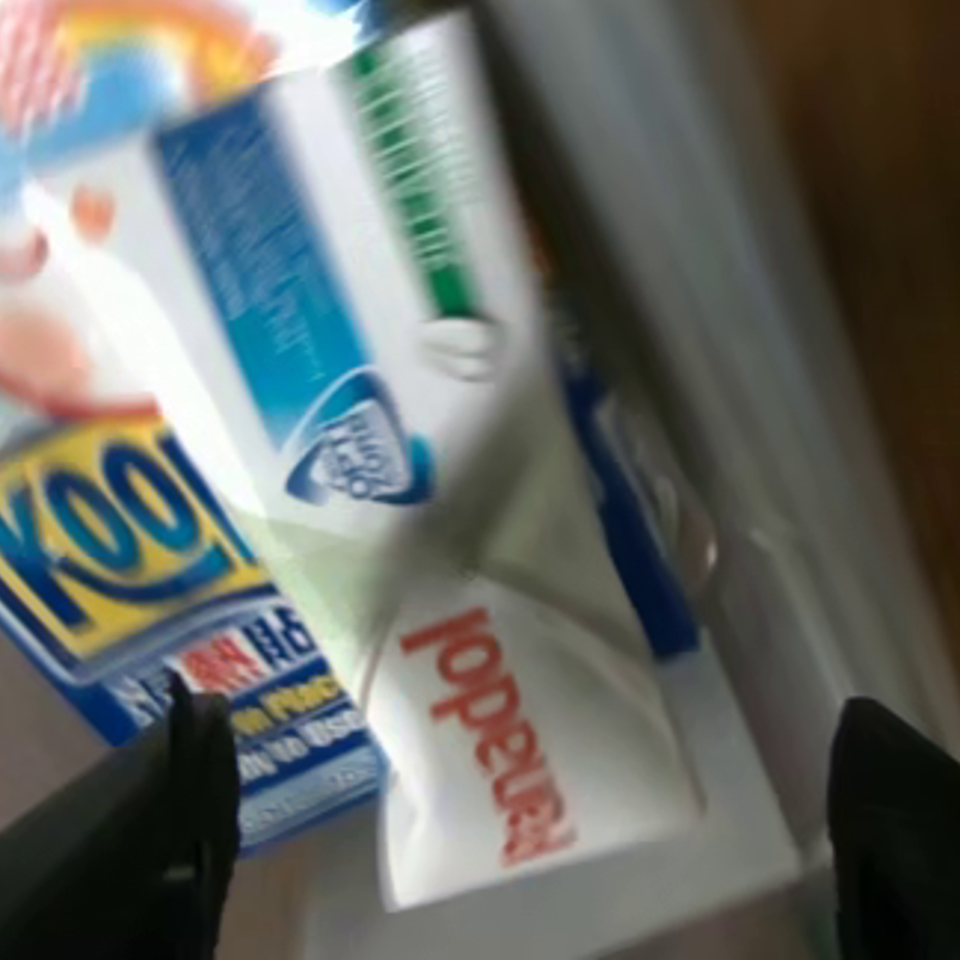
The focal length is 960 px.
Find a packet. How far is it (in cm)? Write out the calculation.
Pixel: (288, 291)
Endpoints: (189, 122), (423, 902)
Span in pixels = sqrt((423 - 189)**2 + (902 - 122)**2) = 814 px
Actual span ~ 12.7 cm
Distance from the camera = focal length * actual span / span in pixels = 960 * 12.7 / 814 = 15.0 cm
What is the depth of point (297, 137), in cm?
13.2
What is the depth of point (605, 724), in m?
0.155
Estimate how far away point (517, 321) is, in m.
0.143
